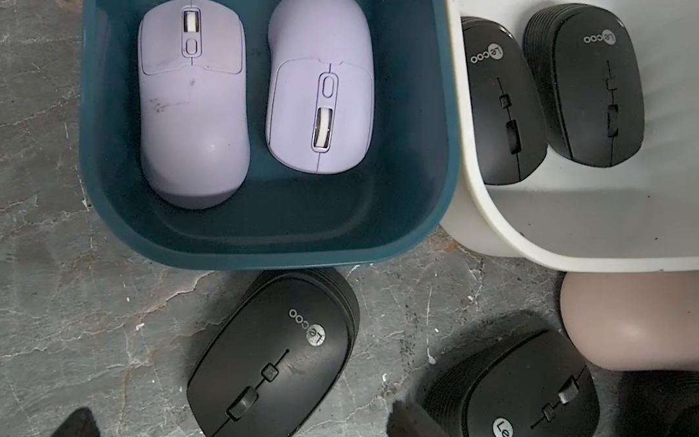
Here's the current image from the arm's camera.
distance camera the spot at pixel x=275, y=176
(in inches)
9.7 inches.

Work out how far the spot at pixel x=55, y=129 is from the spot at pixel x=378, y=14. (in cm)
19.8 centimetres.

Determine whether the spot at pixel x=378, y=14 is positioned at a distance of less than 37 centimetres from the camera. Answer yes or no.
Yes.

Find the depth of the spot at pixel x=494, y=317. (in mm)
277 millimetres.

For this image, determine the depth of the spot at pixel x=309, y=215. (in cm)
24.7 centimetres.

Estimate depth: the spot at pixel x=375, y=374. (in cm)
25.0 centimetres.

